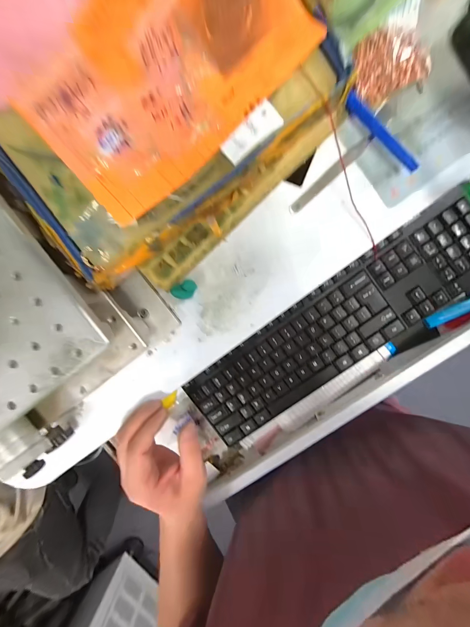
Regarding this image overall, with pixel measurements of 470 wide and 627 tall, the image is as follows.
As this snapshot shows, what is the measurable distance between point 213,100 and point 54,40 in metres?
0.136

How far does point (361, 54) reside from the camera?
0.216 meters

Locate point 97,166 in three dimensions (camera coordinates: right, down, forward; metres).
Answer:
(-0.111, -0.118, 0.191)

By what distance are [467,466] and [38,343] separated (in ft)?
1.268

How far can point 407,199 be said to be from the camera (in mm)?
242

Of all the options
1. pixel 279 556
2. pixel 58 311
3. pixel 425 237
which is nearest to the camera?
pixel 58 311

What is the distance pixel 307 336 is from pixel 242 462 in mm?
227

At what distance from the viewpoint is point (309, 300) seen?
11.92 inches

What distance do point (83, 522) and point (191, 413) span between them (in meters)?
0.761

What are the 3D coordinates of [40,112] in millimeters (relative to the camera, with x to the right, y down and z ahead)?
(-158, -163, 192)

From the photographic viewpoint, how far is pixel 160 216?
0.199 m

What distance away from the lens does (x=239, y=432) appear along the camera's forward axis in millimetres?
329

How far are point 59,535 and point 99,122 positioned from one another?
968 millimetres

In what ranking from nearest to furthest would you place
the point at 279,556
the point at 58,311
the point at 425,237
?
the point at 58,311 < the point at 279,556 < the point at 425,237

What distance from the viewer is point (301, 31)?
0.174 meters

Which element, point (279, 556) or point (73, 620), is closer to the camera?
point (279, 556)

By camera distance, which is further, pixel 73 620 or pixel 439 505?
pixel 73 620

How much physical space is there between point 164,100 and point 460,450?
415mm

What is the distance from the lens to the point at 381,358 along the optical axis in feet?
1.083

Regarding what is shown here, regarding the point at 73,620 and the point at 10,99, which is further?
the point at 73,620

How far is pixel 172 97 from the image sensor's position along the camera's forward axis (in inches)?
7.42

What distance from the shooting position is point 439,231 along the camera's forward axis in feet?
0.934

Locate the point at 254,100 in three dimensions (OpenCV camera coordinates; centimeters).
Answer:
(1.5, -16.6, 18.5)
